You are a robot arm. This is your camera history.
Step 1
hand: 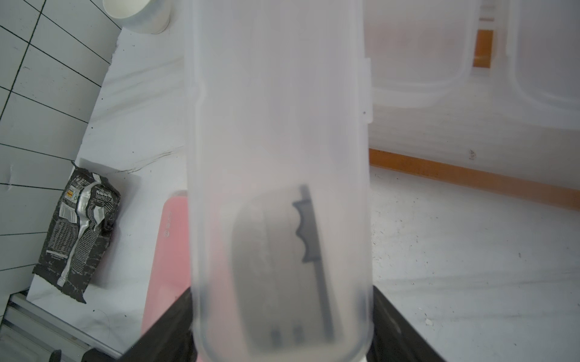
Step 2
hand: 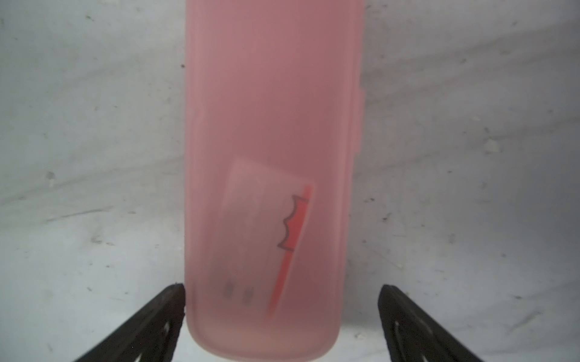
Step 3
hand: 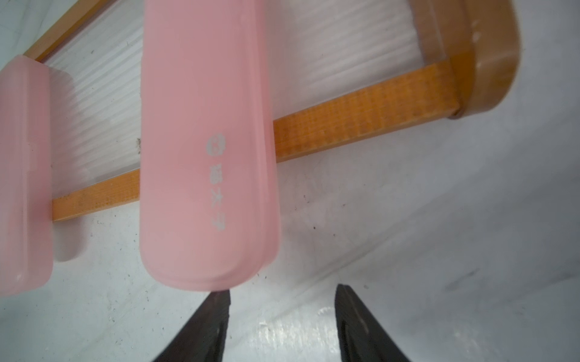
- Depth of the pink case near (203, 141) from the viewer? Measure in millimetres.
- 102 millimetres
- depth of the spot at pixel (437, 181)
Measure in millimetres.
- 100 millimetres
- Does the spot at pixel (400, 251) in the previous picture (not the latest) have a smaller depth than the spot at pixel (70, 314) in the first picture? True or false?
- true
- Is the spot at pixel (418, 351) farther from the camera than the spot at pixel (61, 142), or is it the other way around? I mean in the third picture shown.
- the spot at pixel (61, 142)
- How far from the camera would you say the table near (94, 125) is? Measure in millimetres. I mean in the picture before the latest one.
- 107 millimetres
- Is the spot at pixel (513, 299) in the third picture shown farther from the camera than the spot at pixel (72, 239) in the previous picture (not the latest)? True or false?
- false
